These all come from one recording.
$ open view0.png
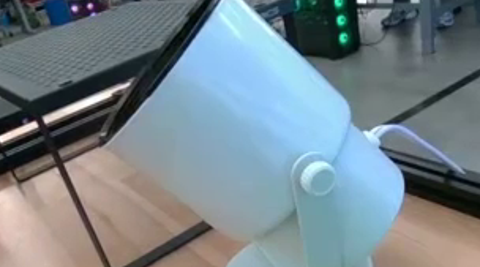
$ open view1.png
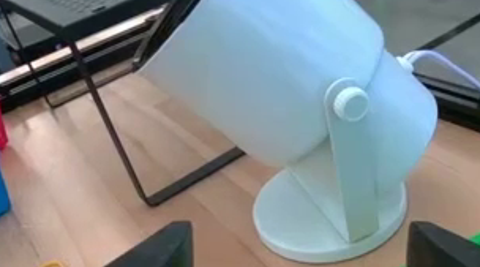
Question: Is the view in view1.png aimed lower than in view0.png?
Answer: yes

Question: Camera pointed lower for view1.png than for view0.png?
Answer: yes

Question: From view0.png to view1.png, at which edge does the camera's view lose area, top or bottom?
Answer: top

